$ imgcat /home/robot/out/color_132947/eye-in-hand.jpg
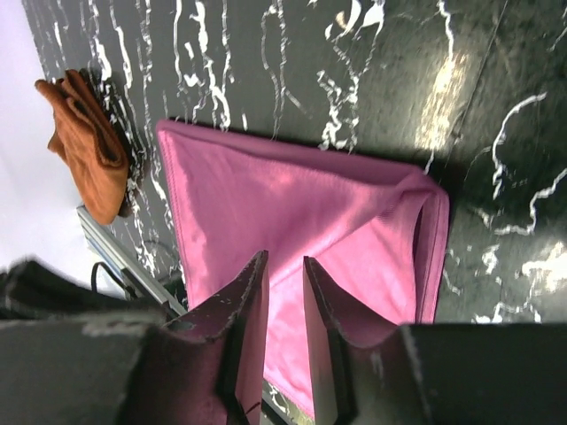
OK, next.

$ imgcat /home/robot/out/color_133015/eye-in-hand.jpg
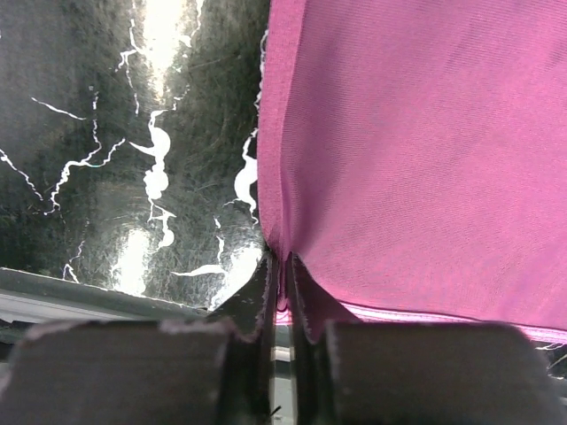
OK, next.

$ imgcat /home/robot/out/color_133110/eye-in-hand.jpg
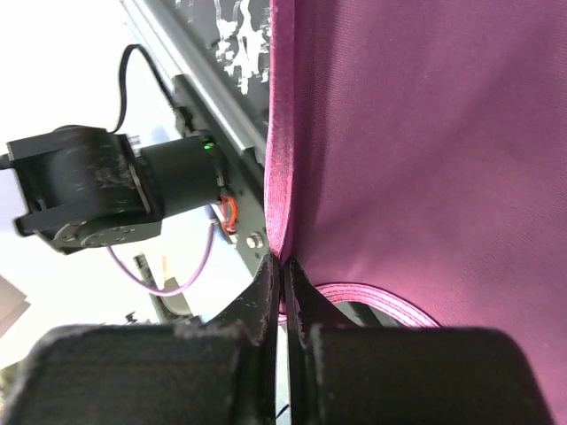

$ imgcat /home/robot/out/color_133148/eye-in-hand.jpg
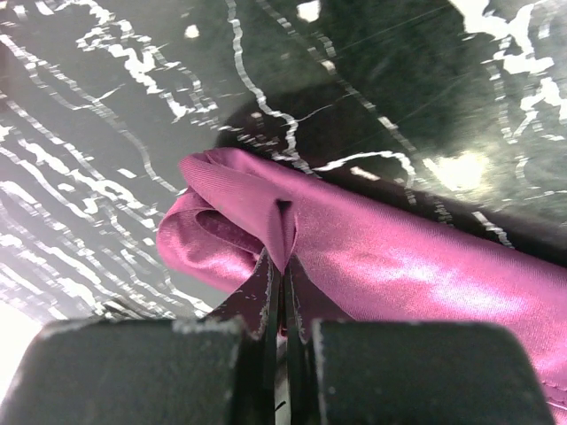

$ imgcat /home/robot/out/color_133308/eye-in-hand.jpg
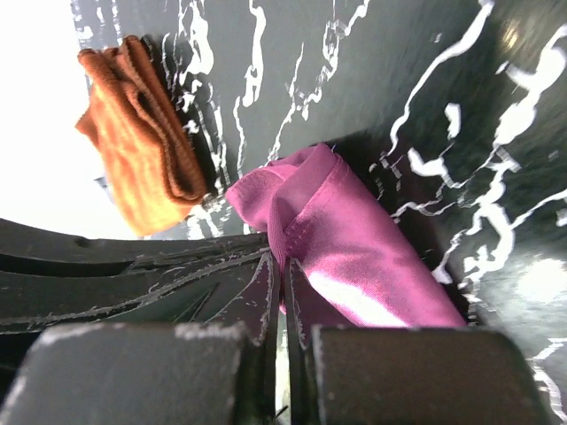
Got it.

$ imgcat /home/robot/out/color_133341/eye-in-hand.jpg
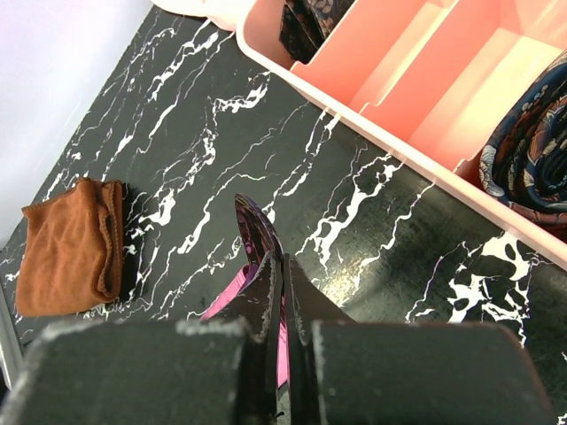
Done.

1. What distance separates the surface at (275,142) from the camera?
Estimated at 12.2 inches.
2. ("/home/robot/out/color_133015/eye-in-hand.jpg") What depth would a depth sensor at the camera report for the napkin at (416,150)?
Maybe 4.9 inches.
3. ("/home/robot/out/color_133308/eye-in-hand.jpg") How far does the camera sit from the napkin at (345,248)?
About 6.2 inches.
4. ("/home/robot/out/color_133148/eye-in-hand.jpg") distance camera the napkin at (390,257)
It's about 6.4 inches away.
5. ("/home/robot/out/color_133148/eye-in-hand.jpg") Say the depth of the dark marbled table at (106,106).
It's roughly 7.0 inches from the lens.
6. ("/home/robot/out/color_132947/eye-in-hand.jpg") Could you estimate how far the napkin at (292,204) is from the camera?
Roughly 8.1 inches from the viewpoint.
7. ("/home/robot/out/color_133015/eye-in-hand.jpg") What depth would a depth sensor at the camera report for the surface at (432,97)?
Estimated at 4.4 inches.
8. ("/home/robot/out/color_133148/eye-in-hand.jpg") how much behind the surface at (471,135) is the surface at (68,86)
Roughly 2.2 inches farther from the camera.
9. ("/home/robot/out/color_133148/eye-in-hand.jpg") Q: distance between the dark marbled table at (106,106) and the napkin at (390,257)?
Just about 6.3 inches.
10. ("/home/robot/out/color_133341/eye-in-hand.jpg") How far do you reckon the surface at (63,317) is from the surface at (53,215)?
About 4.9 inches apart.
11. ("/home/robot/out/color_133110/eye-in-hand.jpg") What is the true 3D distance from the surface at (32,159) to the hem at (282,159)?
7.9 inches or so.
